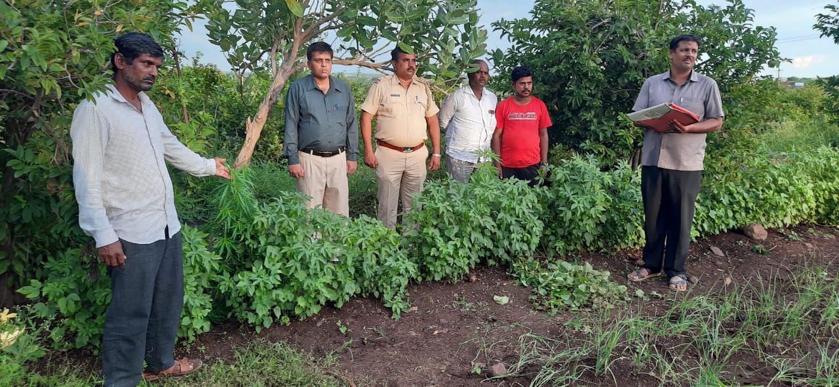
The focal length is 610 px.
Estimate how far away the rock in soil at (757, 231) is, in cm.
634.0
